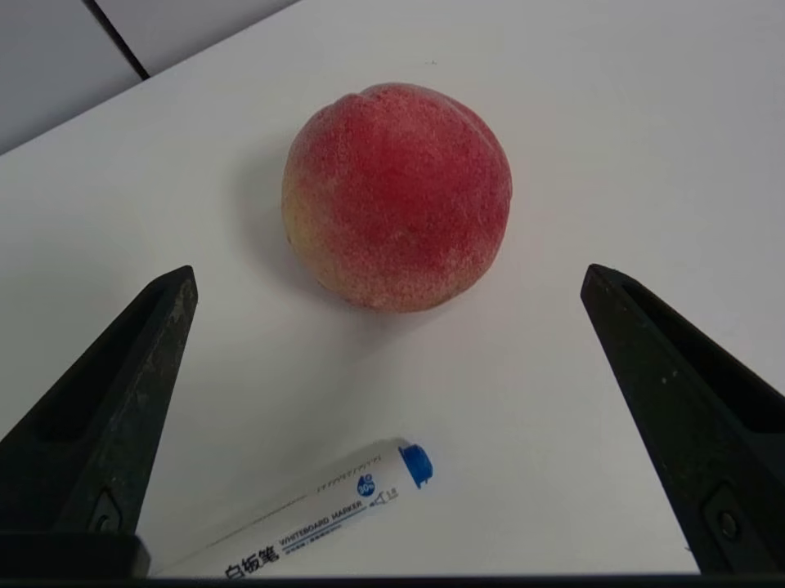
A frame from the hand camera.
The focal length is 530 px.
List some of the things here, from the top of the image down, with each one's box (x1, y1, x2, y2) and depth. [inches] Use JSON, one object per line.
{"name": "red peach", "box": [281, 83, 512, 312], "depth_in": 5.9}
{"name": "white whiteboard marker", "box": [162, 439, 433, 579], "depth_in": 7.5}

